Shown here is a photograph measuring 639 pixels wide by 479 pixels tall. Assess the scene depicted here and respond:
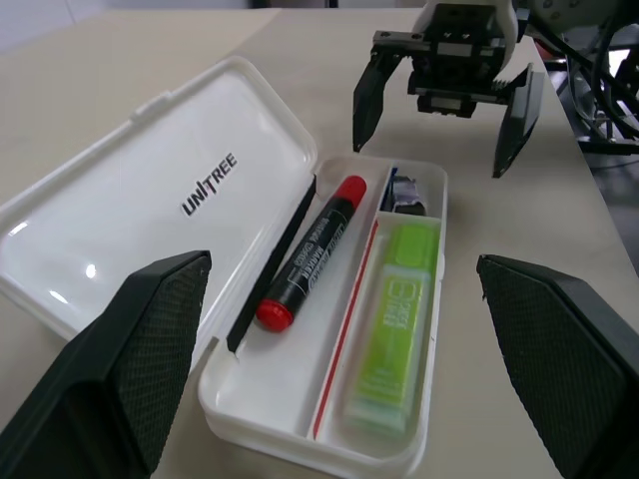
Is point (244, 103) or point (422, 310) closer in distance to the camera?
point (422, 310)

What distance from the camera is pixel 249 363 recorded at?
180mm

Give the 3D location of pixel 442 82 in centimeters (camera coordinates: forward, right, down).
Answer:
(26.4, 8.5, -10.9)

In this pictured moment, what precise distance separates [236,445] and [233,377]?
0.028 meters

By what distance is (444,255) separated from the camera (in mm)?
226

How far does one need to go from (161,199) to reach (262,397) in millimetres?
104

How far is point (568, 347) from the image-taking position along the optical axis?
2.64 inches

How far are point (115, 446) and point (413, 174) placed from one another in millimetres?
266

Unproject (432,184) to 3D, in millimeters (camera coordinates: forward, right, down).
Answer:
(280, 83, -42)

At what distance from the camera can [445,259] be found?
22.3 centimetres

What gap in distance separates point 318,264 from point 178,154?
94 millimetres

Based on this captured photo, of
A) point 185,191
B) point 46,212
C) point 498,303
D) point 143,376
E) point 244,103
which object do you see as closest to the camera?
point 143,376

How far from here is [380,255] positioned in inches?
8.88

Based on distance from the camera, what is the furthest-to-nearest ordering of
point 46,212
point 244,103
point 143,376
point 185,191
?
point 244,103
point 185,191
point 46,212
point 143,376

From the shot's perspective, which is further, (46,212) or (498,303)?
(46,212)

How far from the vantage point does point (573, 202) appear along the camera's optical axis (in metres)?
0.258

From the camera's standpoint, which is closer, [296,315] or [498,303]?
[498,303]

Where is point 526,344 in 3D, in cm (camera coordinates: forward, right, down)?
(8.0, 4.3, 2.0)

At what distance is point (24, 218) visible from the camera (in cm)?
15.3

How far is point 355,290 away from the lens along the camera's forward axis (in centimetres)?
20.7

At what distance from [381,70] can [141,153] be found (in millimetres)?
164

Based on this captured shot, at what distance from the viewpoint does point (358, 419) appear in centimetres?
15.4

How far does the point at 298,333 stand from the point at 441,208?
0.130 meters
